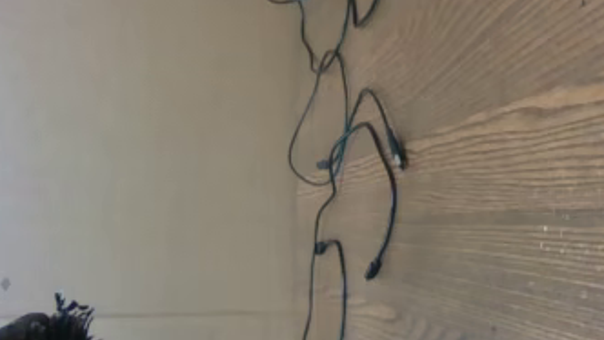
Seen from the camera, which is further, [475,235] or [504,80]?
[475,235]

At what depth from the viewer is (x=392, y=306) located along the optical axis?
1.941 ft

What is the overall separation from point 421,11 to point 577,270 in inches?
12.03

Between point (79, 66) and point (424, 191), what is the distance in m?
0.667

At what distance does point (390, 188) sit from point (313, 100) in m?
0.356

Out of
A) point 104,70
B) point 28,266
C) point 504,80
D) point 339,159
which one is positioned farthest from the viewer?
point 104,70

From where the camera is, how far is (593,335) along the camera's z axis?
1.019 feet

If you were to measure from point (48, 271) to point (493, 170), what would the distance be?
730 mm

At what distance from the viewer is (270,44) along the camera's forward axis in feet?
3.435

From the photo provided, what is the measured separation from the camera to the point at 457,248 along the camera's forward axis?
1.524 feet

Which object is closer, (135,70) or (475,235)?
(475,235)

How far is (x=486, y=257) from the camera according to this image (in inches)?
16.56

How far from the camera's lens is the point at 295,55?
1054 millimetres

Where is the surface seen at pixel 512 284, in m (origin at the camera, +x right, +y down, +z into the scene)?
(0.141, 0.077, 0.388)

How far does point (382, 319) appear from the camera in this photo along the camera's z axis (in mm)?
618

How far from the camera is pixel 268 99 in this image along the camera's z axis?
3.387 feet

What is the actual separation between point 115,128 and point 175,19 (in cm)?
21.0

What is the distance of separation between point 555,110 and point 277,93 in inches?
28.64

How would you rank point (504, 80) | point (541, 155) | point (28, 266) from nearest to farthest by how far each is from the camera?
point (541, 155) → point (504, 80) → point (28, 266)

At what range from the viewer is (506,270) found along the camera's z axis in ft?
1.291

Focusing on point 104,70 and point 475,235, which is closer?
point 475,235

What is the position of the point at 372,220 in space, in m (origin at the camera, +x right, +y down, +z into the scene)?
(0.079, 0.056, 0.658)

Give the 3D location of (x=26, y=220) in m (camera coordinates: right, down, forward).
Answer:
(-0.400, 0.073, 0.922)
